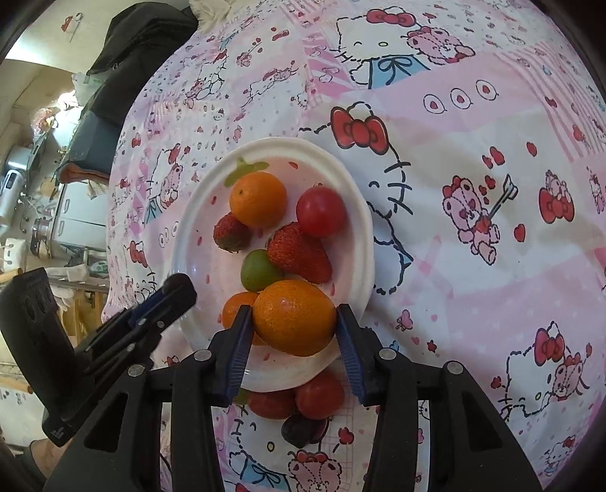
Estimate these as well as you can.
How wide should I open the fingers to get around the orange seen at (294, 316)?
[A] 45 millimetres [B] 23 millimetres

[A]

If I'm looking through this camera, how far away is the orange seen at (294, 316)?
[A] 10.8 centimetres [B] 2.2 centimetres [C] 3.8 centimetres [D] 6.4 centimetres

[A]

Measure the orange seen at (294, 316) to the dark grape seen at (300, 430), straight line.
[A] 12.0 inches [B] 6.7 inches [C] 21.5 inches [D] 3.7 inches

[D]

